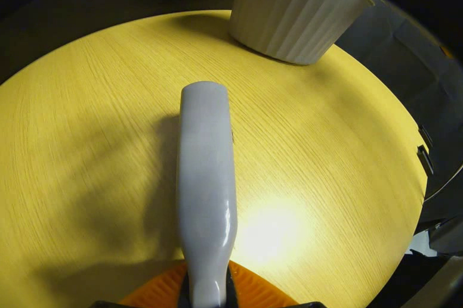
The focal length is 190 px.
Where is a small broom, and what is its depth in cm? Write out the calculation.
Pixel: (206, 187)
Edge pixels: (180, 236), (235, 234)
Size in pixels = sqrt((235 - 180)^2 + (236 - 234)^2) = 55 px
Real size ≈ 3.2 cm
Distance = focal length * real size / size in pixels = 190 * 3.2 / 55 = 11.1 cm
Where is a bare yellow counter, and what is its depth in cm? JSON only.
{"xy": [67, 157], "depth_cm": 16.1}
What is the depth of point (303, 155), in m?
0.210
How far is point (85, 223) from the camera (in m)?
0.146
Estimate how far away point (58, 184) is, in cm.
15.1
